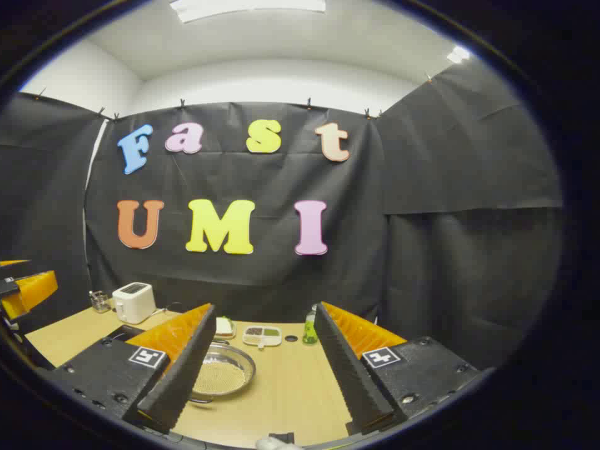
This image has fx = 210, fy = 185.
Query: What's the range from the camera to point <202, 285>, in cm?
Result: 90.5
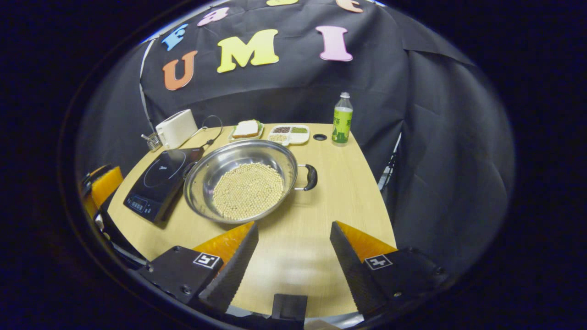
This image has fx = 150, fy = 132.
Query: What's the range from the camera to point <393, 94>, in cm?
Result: 58.2
